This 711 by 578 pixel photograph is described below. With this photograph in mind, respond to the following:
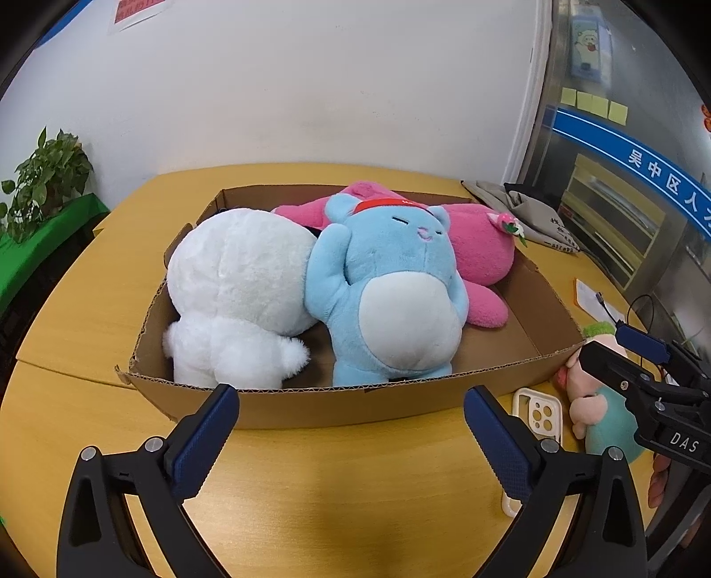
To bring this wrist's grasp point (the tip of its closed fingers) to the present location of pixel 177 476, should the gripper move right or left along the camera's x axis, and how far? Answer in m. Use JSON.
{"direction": "left", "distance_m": 0.050}

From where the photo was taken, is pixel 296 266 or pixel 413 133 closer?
pixel 296 266

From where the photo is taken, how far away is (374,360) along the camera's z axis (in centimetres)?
21.8

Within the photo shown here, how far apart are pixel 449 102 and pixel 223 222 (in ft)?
2.91

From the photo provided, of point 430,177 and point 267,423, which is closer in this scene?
point 267,423

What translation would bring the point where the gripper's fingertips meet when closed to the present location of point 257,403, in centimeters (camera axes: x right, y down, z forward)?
(-6.7, 3.3, 4.4)

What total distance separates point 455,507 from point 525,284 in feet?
1.05

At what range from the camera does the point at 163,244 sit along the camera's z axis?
1.346 ft

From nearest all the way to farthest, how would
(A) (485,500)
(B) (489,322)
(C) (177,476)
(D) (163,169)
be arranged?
(C) (177,476), (A) (485,500), (B) (489,322), (D) (163,169)

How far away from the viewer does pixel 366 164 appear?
84.5cm

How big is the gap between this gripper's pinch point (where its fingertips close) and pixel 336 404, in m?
0.07

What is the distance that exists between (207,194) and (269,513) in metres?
0.68

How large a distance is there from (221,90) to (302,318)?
0.84 metres

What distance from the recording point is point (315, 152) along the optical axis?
795 mm

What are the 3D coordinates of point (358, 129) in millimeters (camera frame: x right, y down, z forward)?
(16, -568, 752)

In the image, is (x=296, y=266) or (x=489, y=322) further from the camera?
(x=489, y=322)

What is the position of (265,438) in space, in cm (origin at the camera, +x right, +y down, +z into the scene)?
(-8.0, 12.0, 22.0)

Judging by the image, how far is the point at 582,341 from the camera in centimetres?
24.1

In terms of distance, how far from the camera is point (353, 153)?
0.81 meters

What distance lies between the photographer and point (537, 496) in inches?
1.73

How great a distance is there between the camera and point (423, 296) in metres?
0.22

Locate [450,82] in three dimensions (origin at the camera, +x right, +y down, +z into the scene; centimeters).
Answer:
(32.0, -73.7, 63.9)

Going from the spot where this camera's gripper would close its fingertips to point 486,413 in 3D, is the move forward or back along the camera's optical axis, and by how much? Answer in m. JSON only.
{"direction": "back", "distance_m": 0.043}

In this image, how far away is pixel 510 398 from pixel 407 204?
0.25m

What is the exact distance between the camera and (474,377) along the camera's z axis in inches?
8.05

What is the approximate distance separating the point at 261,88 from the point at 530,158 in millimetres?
1011

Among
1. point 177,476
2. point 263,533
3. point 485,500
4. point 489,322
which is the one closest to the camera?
point 177,476
